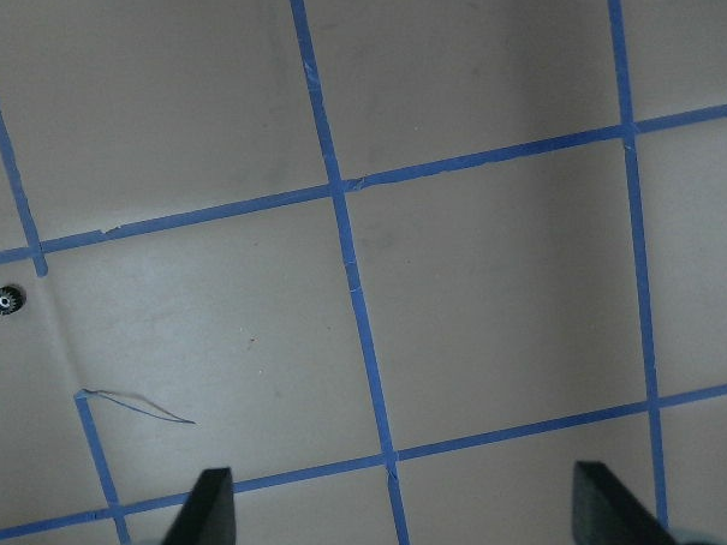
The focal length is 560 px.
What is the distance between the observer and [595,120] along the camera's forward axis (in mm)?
449

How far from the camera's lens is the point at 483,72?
1.435 ft

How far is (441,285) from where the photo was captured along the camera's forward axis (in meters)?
0.468

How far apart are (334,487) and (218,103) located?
34.2cm

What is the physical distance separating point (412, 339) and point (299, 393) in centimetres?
10.8

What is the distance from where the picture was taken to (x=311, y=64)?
16.93 inches

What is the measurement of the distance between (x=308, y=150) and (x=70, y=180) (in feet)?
0.618

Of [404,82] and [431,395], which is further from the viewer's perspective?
[431,395]

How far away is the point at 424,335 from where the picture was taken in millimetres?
476

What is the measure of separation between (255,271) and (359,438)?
0.568 feet

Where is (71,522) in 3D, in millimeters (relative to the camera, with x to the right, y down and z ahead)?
(-260, 224, 492)

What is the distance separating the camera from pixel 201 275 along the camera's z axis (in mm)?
457

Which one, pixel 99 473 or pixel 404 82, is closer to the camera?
pixel 404 82

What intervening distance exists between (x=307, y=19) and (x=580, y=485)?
1.272ft

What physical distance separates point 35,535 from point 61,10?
44.5cm

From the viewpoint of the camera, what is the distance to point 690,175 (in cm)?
46.1

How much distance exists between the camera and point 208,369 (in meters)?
0.472

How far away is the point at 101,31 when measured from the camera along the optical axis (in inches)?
16.45

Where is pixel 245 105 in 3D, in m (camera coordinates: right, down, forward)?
(-0.091, -0.130, 0.433)

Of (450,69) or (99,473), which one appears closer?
(450,69)

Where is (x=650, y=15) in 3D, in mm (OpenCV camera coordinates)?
(223, -200, 435)
